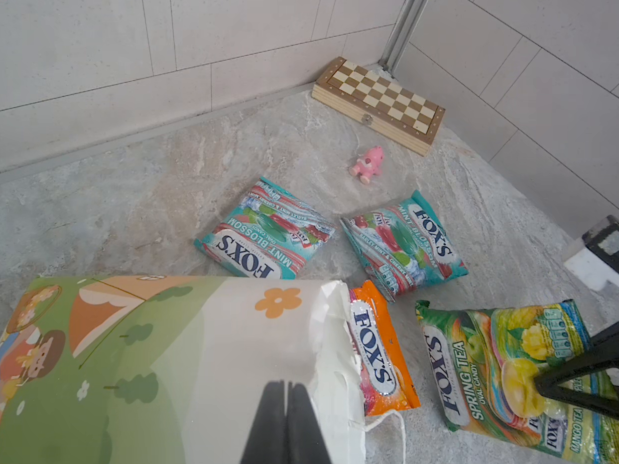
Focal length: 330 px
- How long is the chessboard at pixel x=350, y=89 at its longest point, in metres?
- 0.241 metres
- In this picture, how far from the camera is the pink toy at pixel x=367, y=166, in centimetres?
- 55.7 centimetres
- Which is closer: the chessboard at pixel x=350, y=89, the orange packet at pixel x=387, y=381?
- the orange packet
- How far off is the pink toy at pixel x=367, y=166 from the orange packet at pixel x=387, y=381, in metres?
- 0.304 metres
